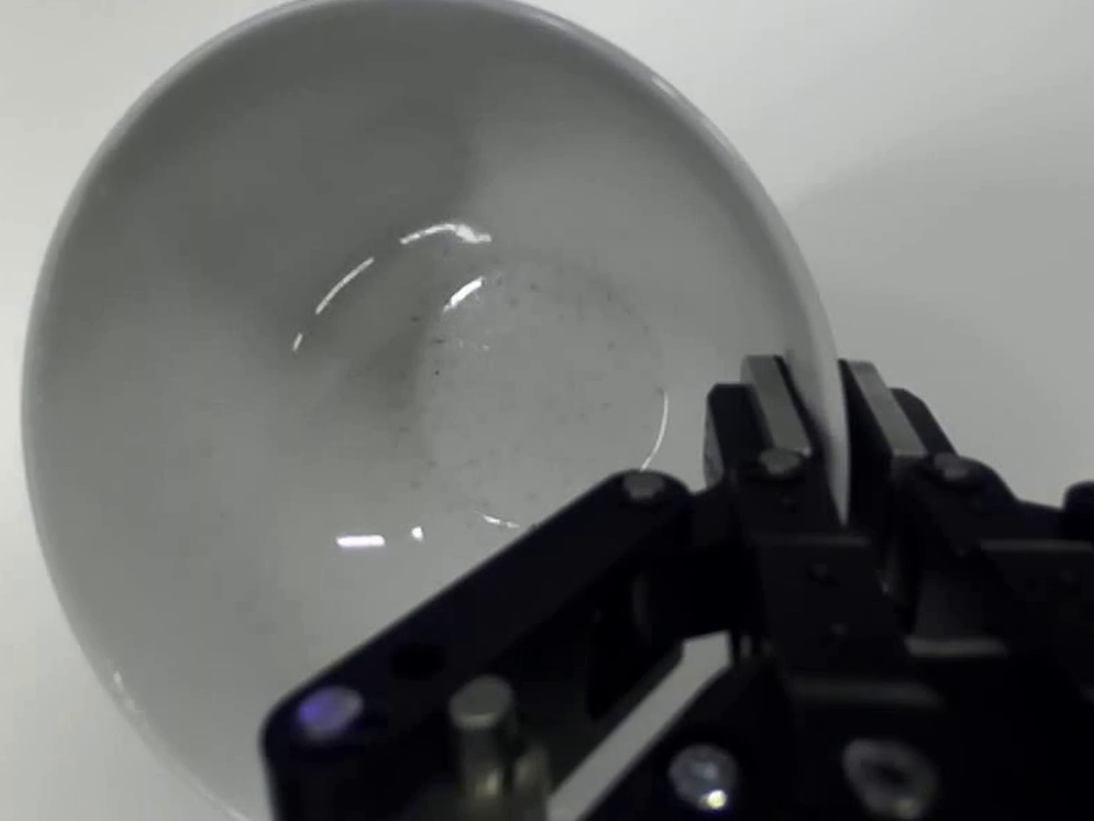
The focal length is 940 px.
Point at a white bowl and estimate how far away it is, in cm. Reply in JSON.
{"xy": [421, 266], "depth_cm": 22.3}
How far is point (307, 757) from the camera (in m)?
0.081
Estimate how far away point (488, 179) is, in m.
0.204
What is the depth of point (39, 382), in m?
0.179
